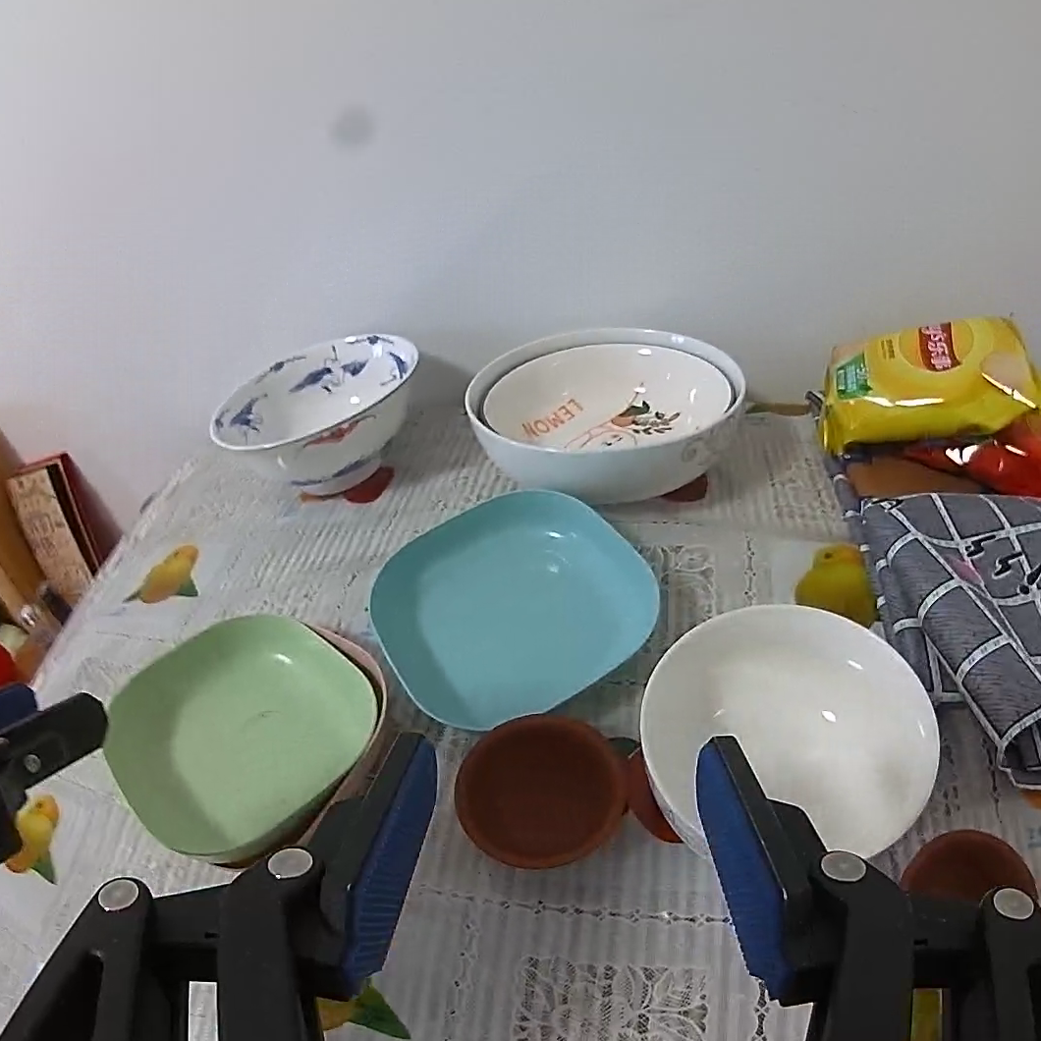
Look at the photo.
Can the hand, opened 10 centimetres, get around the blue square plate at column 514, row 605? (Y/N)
N.
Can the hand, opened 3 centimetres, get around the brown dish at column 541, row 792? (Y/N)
N.
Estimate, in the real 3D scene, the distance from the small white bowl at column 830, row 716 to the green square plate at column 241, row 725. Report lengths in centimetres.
I'd say 30.6 centimetres.
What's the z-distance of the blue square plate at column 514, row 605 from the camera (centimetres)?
I'd say 34.3 centimetres.
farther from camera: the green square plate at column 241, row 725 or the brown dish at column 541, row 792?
My answer is the green square plate.
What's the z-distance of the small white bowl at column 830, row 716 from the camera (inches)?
Estimated at 9.9 inches.
